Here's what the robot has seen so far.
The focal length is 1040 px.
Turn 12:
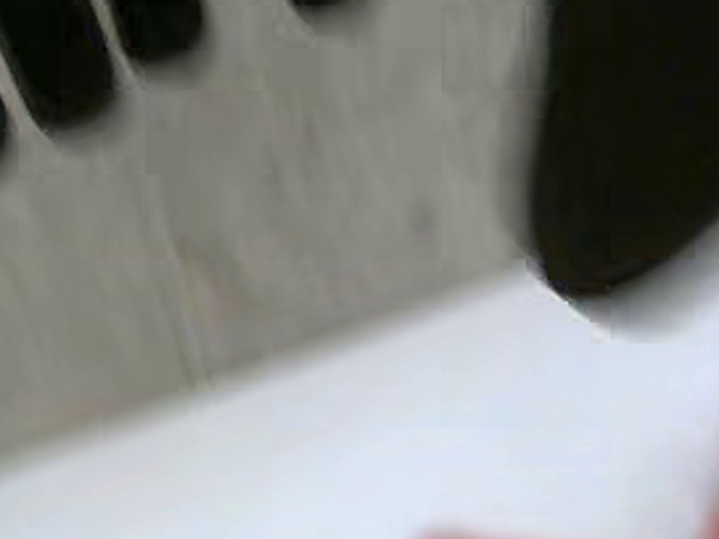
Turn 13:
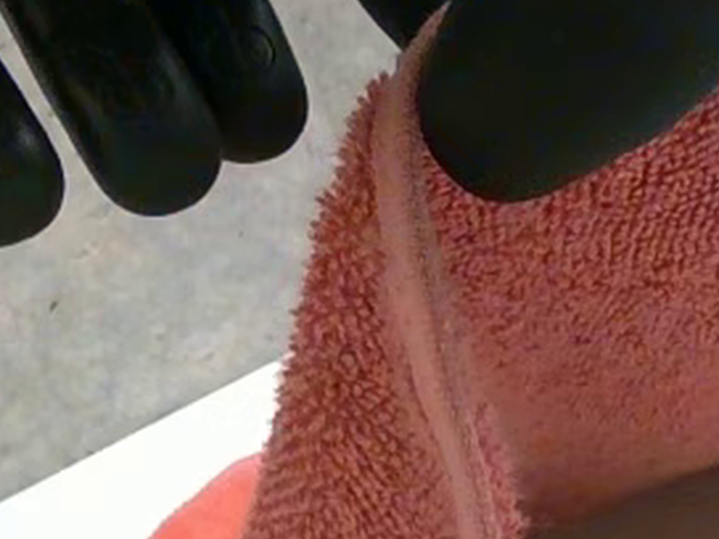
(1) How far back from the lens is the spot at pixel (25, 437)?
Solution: ~65.5 cm
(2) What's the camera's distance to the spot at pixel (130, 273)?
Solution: ~66.9 cm
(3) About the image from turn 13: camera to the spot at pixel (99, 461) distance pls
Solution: ~65.1 cm
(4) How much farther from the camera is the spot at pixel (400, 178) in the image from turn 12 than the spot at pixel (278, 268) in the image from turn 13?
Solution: 13.1 cm
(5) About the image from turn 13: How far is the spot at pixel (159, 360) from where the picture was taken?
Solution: ~68.3 cm
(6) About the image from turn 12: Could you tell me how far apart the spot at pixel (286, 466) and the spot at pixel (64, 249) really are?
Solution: ~23.9 cm
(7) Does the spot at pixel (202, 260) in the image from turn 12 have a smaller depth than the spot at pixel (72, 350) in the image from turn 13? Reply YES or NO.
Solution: NO
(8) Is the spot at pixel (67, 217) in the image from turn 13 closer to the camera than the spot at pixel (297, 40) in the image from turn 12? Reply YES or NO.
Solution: YES
